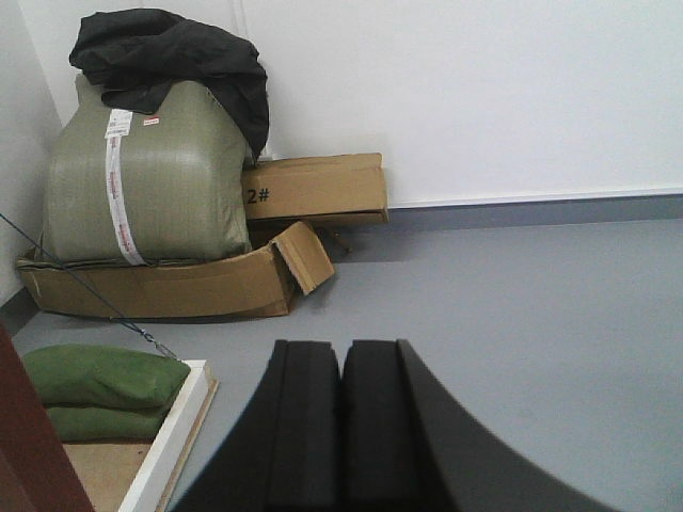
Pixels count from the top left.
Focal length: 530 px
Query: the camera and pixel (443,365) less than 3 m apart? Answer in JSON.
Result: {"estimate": true}
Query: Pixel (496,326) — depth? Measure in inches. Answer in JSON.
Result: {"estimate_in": 62}
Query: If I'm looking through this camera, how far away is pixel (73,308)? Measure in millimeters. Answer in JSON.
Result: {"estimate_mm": 1820}
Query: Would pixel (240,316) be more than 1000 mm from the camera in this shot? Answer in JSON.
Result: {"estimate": true}
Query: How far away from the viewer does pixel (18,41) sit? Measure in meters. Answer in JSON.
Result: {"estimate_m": 1.90}
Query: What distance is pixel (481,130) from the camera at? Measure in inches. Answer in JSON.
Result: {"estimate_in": 76}
